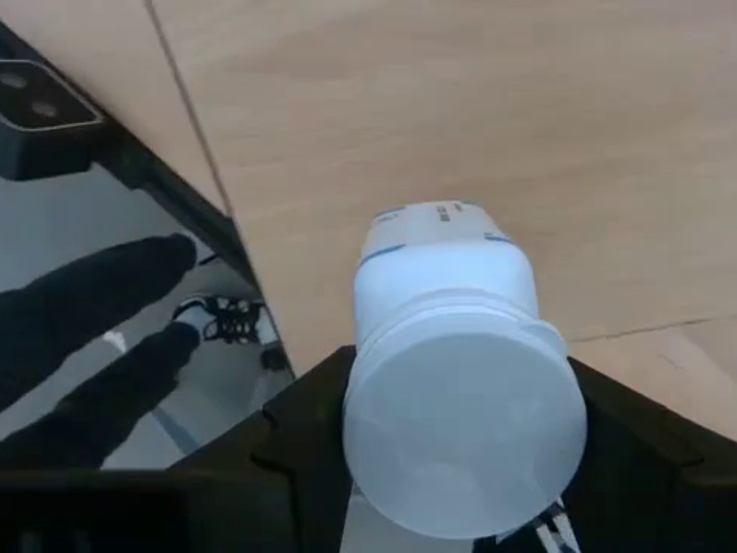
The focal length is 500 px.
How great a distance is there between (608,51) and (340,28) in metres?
0.082

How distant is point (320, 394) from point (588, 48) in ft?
0.412

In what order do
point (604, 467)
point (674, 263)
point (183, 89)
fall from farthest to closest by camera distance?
point (183, 89) → point (674, 263) → point (604, 467)

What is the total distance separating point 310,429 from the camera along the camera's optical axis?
6.9cm

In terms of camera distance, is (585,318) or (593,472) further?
(585,318)

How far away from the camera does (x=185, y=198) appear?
25.3cm

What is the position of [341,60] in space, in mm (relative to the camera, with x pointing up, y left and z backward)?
(70, 8, -163)

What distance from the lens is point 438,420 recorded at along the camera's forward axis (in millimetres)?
78

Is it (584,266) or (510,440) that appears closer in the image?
(510,440)

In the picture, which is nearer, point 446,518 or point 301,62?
point 446,518

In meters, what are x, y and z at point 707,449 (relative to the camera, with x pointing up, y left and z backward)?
(-0.022, -0.043, -0.059)

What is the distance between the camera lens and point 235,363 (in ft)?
3.802

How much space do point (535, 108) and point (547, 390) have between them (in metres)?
0.103

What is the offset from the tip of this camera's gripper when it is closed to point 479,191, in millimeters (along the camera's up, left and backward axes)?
(47, -18, -54)

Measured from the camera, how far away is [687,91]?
135mm

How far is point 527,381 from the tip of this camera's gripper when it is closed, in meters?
0.033

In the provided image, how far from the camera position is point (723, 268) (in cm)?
14.5

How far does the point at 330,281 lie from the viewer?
19.0 cm

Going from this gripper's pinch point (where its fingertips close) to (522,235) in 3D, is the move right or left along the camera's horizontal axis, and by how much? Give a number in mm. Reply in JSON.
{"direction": "right", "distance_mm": 32}

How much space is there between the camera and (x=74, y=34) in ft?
0.795

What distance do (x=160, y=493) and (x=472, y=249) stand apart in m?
0.075

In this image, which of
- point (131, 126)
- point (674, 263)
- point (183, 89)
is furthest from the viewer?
point (131, 126)

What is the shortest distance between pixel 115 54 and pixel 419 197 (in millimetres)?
169

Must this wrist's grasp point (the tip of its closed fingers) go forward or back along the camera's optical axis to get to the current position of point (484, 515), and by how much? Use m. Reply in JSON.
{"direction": "back", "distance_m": 0.026}

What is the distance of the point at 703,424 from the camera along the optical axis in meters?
0.207

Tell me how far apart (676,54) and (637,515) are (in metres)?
0.127

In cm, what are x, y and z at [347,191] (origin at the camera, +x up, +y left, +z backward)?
(3.0, 0.7, -17.7)
